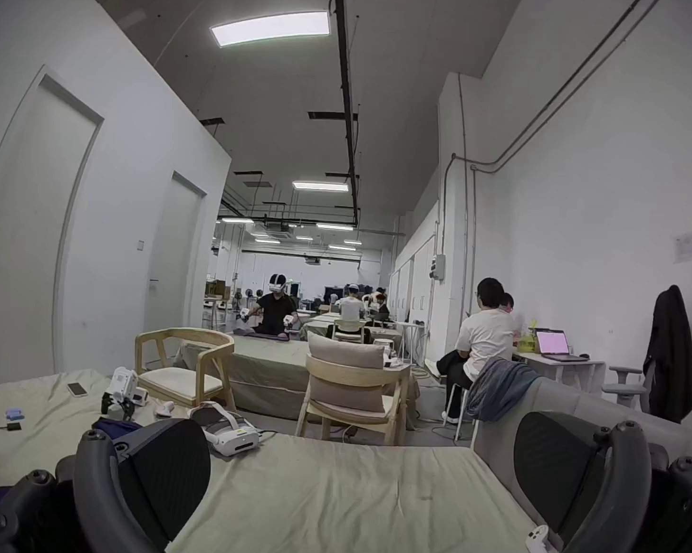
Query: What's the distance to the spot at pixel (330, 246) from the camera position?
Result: 805.1 cm.
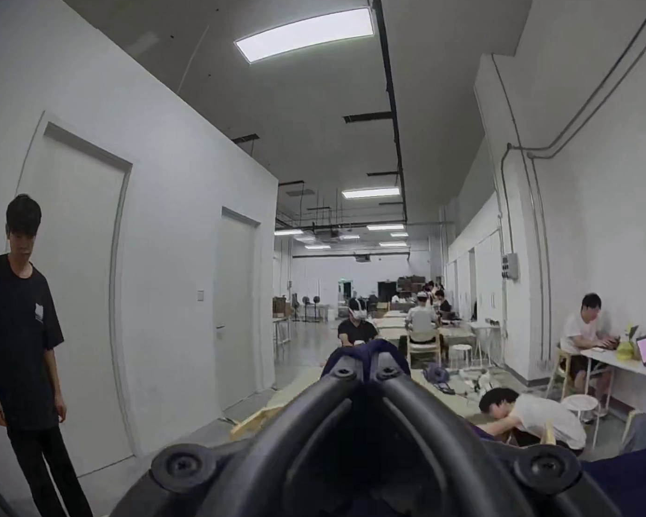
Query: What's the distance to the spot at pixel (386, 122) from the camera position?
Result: 558.1 cm.
